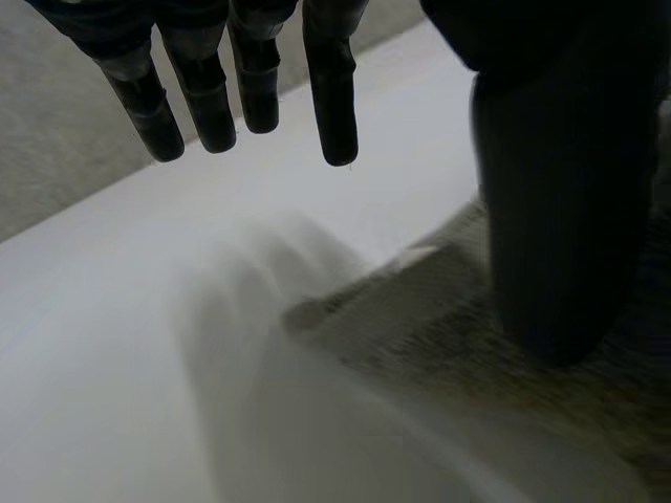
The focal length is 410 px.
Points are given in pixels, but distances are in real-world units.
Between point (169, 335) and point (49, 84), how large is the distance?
371 mm

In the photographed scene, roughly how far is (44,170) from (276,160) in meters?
0.286

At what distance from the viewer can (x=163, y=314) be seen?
0.755 feet

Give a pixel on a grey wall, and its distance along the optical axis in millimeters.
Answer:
[52,169], 454 millimeters

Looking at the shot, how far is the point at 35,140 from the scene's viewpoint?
436 mm

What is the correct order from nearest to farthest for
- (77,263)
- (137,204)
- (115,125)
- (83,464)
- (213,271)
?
1. (83,464)
2. (213,271)
3. (77,263)
4. (137,204)
5. (115,125)

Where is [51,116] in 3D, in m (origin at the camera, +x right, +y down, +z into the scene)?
(-0.304, -0.148, 0.435)

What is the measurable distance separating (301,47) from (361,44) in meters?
0.094

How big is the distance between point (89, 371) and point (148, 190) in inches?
9.87

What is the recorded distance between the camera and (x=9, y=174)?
436 mm

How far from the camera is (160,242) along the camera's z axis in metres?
0.308

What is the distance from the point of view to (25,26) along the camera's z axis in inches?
15.69

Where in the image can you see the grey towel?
[440, 326]

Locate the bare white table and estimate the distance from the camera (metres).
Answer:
(127, 357), 0.210 metres

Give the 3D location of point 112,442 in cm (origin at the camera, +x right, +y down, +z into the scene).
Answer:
(-9.2, 7.8, 16.8)

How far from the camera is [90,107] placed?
17.68 inches

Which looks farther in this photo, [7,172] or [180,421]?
[7,172]

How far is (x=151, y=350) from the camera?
0.208 m

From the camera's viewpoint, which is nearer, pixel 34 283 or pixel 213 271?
pixel 213 271

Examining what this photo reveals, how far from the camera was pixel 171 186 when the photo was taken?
0.404m
